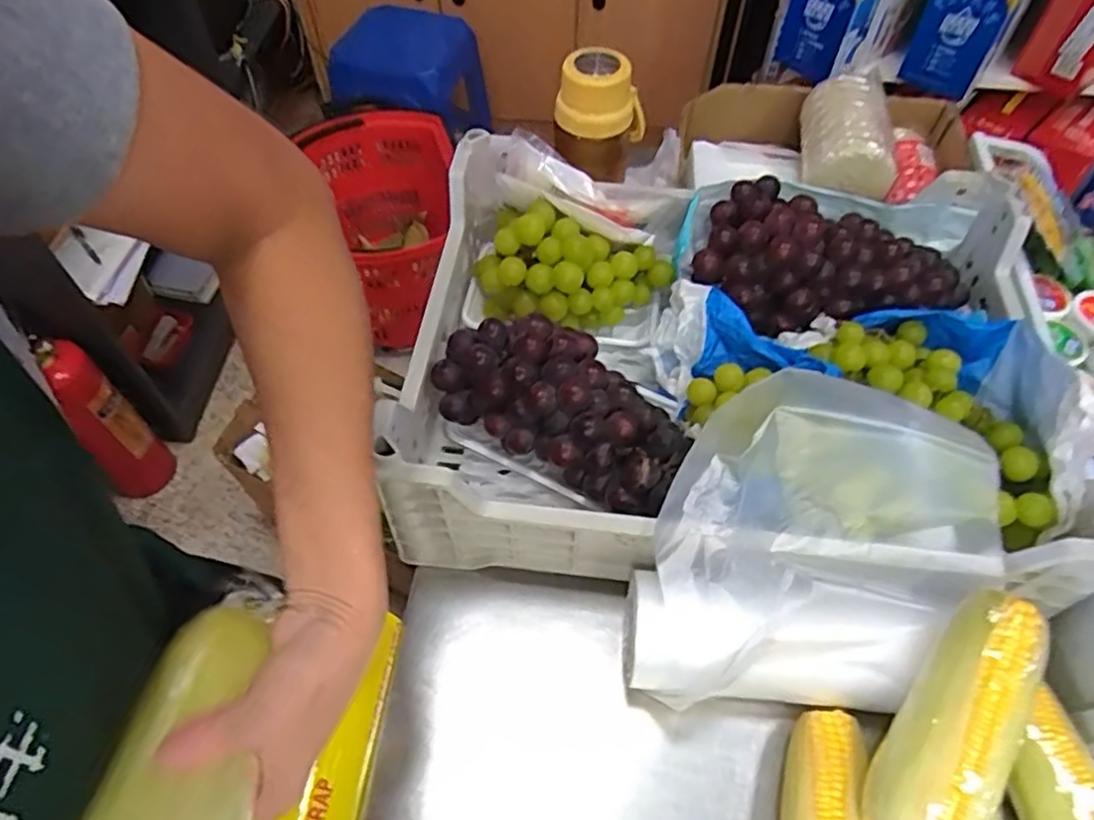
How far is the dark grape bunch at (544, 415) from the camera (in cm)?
56.1
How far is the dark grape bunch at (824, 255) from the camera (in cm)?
64.0
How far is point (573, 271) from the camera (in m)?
0.61
